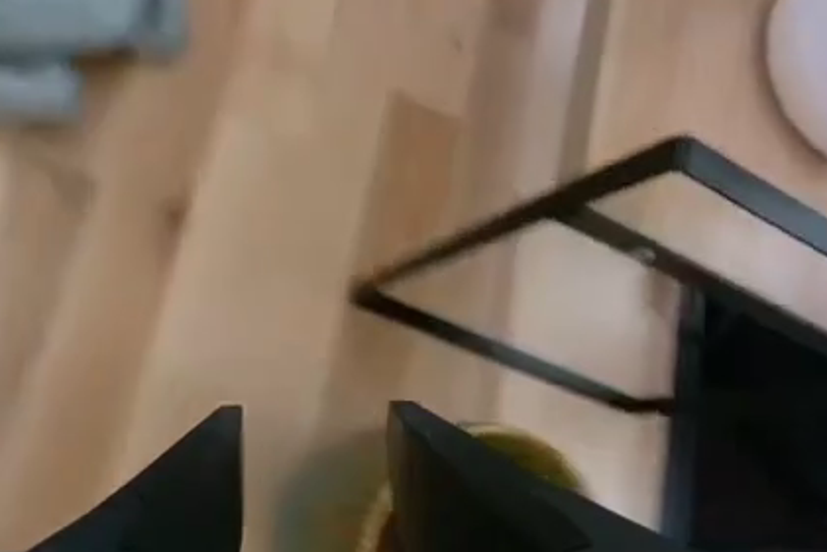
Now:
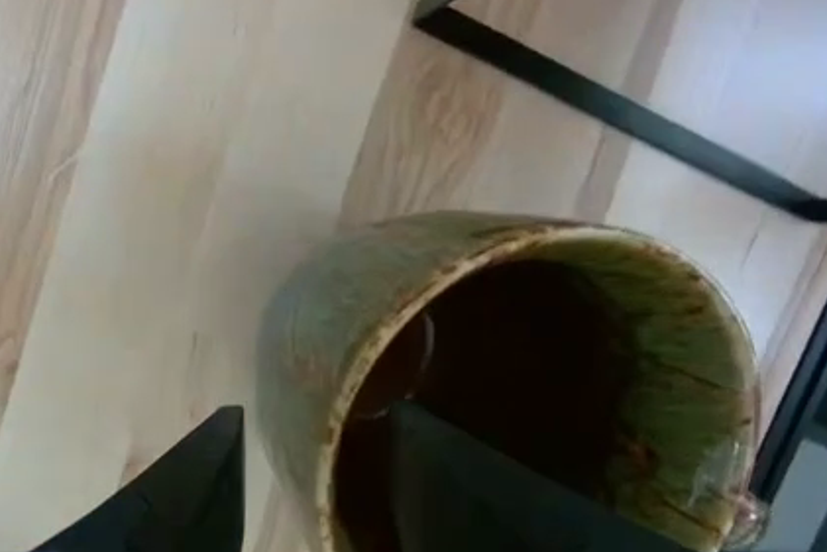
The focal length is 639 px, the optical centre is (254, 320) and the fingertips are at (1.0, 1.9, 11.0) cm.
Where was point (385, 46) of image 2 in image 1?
[335, 317]
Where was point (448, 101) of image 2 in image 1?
[379, 349]
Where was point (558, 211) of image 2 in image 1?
[466, 418]
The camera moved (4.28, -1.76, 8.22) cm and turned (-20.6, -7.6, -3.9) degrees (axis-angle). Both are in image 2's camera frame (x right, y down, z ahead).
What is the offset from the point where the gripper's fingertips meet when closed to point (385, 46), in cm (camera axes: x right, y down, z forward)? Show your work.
In image 1: (335, 317)
Lens distortion: small
With the camera's turn undone = (335, 317) rotated by (20.6, 7.6, 3.9) degrees = (441, 82)
Parallax in x = 441 − 385 = 56 px
Pixels from centre = 441 − 254 = 187 px
Depth = (focal length × move right − pixels from centre × move ahead) / parallax = (639 × 4.28 − 187 × 8.22) / 56 = (2734.92 − 1537.14) / 56 = 1197.78 / 56 = 21.4 cm
Right of the camera = (x − centre x) × depth / focal length = (385 − 254) × 21.4 / 639 = 4.4 cm
Down from the camera = (y − centre y) × depth / focal length = (46 − 320) × 21.4 / 639 = -9.2 cm
Offset = (right, down, depth) − fingertips = (4.4, -9.2, 21.4) − (1.0, 1.9, 11.0) = (3.4, -11.1, 10.4) cm
Is that point where the fingertips would close? no
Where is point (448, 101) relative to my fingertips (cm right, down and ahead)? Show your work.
In image 1: (379, 349)
Lens distortion: small
With the camera's turn undone = (379, 349) rotated by (20.6, 7.6, 3.9) degrees = (485, 121)
Parallax in x = 485 − 448 = 37 px
Pixels from centre = 485 − 254 = 231 px
Depth = (focal length × move right − pixels from centre × move ahead) / parallax = (639 × 4.28 − 231 × 8.22) / 37 = (2734.92 − 1898.82) / 37 = 836.1 / 37 = 22.6 cm
Right of the camera = (x − centre x) × depth / focal length = (448 − 254) × 22.6 / 639 = 6.9 cm
Down from the camera = (y − centre y) × depth / focal length = (101 − 320) × 22.6 / 639 = -7.7 cm
Offset = (right, down, depth) − fingertips = (6.9, -7.7, 22.6) − (1.0, 1.9, 11.0) = (5.9, -9.6, 11.6) cm
Is that point where the fingertips would close? no
